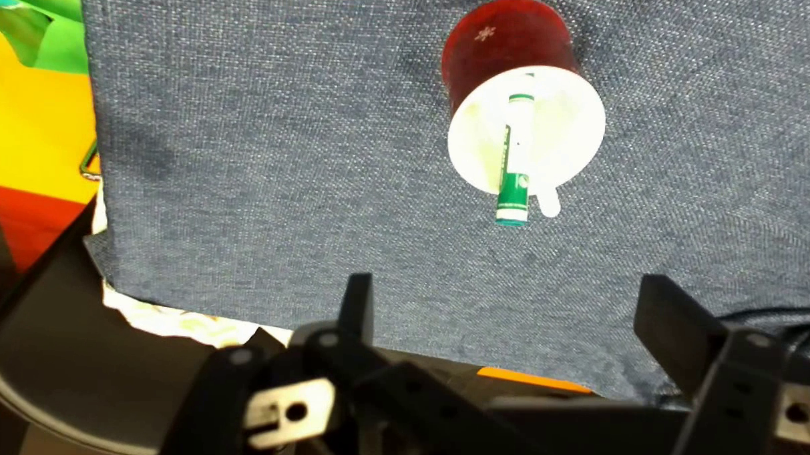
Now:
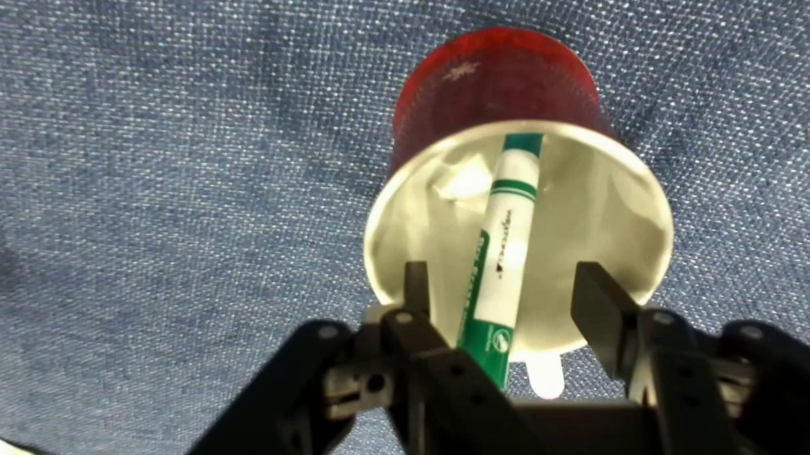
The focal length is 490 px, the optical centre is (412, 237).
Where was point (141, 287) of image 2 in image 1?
[260, 173]
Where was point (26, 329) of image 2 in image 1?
[166, 208]
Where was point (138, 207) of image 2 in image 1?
[268, 116]
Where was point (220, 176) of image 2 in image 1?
[329, 94]
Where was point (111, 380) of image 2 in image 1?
[224, 244]
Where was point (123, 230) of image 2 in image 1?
[254, 133]
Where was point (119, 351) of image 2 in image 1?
[235, 222]
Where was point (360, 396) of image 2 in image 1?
on the gripper
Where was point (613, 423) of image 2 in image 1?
on the gripper
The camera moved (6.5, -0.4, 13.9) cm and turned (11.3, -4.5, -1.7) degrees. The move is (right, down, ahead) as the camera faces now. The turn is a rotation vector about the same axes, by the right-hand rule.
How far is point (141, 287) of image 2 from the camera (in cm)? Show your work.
Match in image 1: (260, 173)
Lens distortion: small
Without the rotation = (260, 173) rotated by (-11.3, 4.5, 1.7) degrees = (303, 267)
Shift in x = 303 - 141 = 162 px
Pixels from centre = 303 - 412 = -109 px
Depth = (focal length * move right - pixels from centre * move ahead) / shift = (490 * 6.5 - (-109) * 13.9) / 162 = (3185 - (-1515.1)) / 162 = 4700.1 / 162 = 29.0 cm
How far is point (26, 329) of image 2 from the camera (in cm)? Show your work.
Match in image 1: (166, 208)
Lens distortion: small
Without the rotation = (166, 208) rotated by (-11.3, 4.5, 1.7) degrees = (211, 298)
Shift in x = 211 - 26 = 185 px
Pixels from centre = 211 - 412 = -201 px
Depth = (focal length * move right - pixels from centre * move ahead) / shift = (490 * 6.5 - (-201) * 13.9) / 185 = (3185 - (-2793.9)) / 185 = 5978.9 / 185 = 32.3 cm
